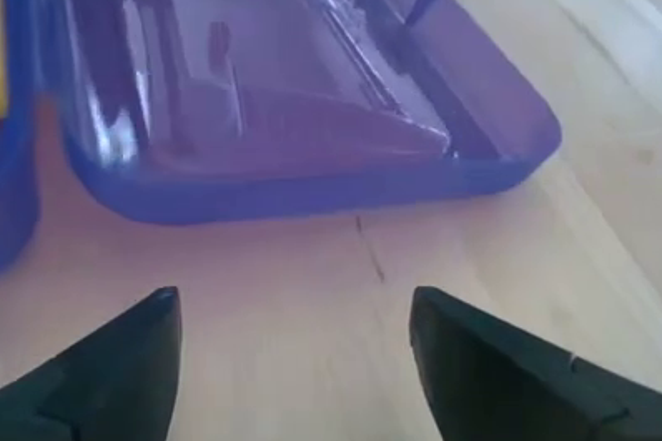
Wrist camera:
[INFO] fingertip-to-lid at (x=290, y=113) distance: 83 millimetres.
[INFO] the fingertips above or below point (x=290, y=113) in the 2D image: Below.
